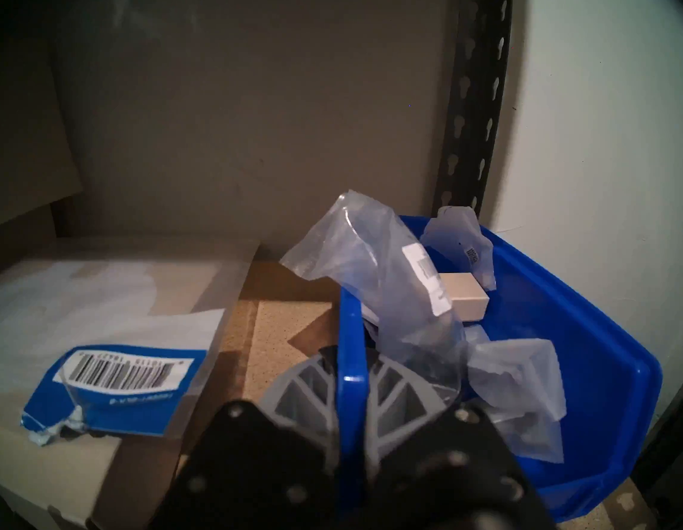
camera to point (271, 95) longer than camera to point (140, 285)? Yep.
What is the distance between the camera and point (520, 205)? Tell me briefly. About 13.2in.
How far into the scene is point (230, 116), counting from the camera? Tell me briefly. Approximately 11.0in.
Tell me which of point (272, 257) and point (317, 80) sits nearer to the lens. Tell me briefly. Point (317, 80) is closer.
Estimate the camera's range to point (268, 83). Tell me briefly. 10.7in, roughly.
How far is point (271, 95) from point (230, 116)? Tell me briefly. It's about 1.8in.
